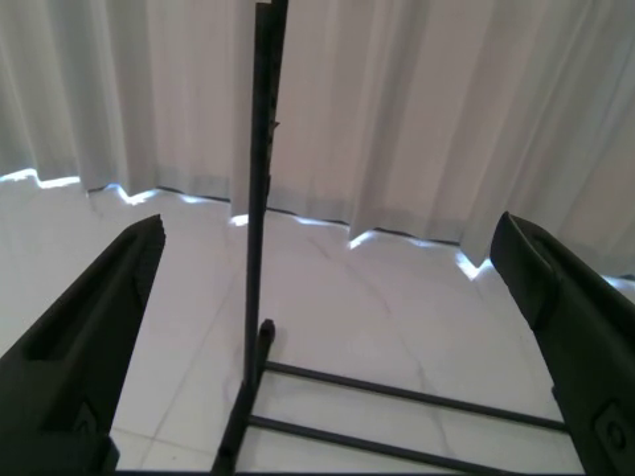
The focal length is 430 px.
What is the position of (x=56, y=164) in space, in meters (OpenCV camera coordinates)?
(-0.940, -0.265, 1.490)

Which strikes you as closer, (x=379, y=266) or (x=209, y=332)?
(x=209, y=332)

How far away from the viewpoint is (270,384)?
0.939 m

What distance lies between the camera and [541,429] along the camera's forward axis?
94.2 centimetres

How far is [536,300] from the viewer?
192 millimetres

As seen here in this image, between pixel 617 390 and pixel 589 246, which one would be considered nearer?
pixel 617 390

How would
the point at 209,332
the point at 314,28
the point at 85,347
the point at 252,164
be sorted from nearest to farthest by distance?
the point at 85,347
the point at 252,164
the point at 209,332
the point at 314,28

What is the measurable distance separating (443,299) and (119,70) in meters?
1.195

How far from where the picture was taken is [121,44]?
1.252m

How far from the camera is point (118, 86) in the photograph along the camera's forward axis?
50.98 inches

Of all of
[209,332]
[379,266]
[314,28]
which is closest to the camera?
[209,332]

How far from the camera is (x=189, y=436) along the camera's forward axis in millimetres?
808

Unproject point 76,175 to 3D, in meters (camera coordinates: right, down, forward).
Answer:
(-0.882, -0.230, 1.520)

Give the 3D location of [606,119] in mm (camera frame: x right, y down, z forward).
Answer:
(745, -306, 1139)

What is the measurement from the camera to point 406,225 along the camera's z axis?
4.900 ft

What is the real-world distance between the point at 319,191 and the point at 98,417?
53.05 inches

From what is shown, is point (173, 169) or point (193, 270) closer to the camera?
point (193, 270)

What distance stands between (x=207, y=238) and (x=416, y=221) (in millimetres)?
701

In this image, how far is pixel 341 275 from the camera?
1.298 meters

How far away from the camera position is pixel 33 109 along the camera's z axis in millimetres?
1376

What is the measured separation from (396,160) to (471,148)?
8.82 inches

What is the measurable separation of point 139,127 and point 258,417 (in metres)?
1.037

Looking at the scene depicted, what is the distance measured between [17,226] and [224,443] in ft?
3.251
